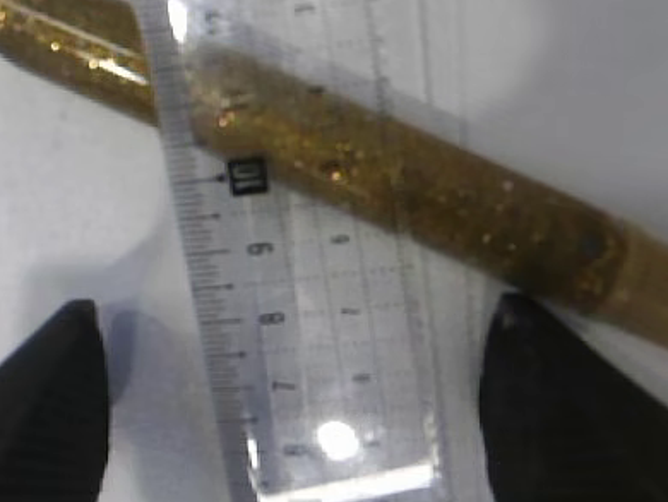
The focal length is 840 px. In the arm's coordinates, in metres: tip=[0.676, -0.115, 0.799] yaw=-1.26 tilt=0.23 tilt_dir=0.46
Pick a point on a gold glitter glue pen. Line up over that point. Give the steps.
Gold glitter glue pen: pixel (329, 165)
Where the gripper would land: (289, 320)
Offset right in the picture ≈ 0.005 m
Offset up in the picture ≈ 0.025 m
Picture right, in the arm's axes = (cos(yaw), sin(yaw)) = (cos(-1.26), sin(-1.26)) = (0.306, -0.952)
Picture up, in the arm's axes = (-sin(yaw), cos(yaw)) = (0.952, 0.306)
Move = offset right · picture right + offset up · picture up = 0.005 · (0.306, -0.952) + 0.025 · (0.952, 0.306) = (0.025, 0.003) m
Goal = tip + move = (0.676, -0.115) + (0.025, 0.003) = (0.701, -0.112) m
Length of the move = √(0.025² + 0.003²) = 0.025 m
Lined up to begin with (within 0.02 m)? 0.025 ≥ 0.02, so no
